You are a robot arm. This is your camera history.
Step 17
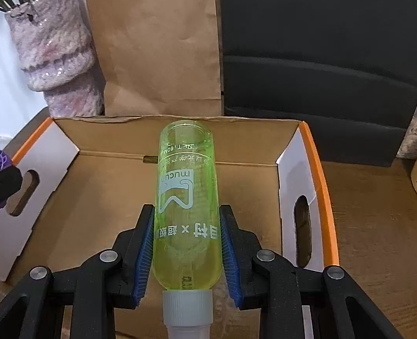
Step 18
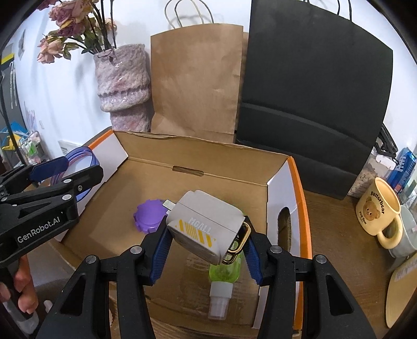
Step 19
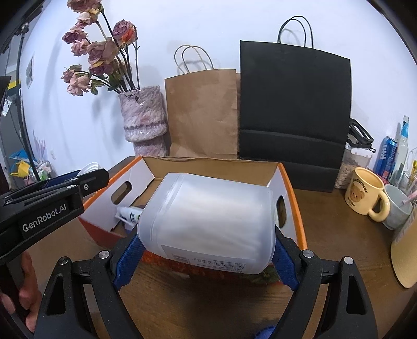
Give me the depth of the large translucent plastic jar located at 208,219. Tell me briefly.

Around 9.1 centimetres.

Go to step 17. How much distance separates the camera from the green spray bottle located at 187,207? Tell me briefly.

Looks like 10.1 centimetres.

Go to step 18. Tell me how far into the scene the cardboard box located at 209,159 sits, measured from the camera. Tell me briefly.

25.8 centimetres.

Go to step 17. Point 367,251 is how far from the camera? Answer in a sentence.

That's 19.8 centimetres.

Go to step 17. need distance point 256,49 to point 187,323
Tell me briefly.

Around 23.4 centimetres, point to point.

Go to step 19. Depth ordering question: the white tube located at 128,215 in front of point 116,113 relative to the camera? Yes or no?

Yes

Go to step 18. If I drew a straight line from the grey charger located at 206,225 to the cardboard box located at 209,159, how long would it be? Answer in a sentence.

It's about 17.8 centimetres.

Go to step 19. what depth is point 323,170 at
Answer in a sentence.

That's 29.6 centimetres.

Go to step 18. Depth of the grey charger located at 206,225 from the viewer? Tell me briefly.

Roughly 8.9 centimetres.

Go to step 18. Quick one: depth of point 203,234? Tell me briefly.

8.6 centimetres, roughly.

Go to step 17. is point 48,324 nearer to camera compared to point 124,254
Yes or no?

Yes

